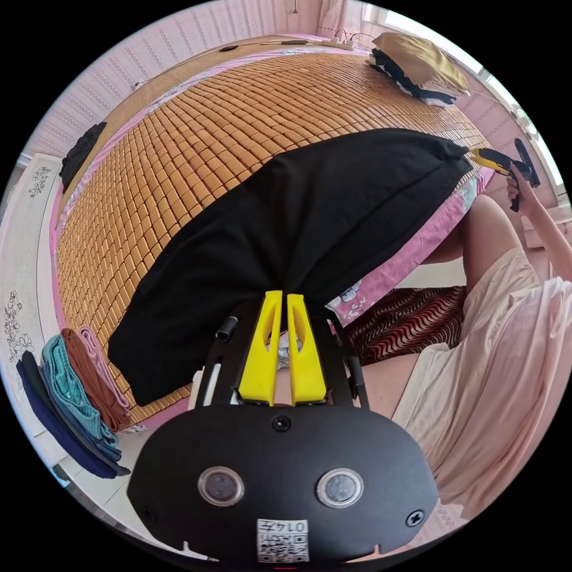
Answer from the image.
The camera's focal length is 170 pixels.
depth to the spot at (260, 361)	7 centimeters
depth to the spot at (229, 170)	23 centimeters
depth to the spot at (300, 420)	5 centimeters
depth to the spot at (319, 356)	8 centimeters
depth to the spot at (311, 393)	6 centimeters
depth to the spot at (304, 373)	7 centimeters
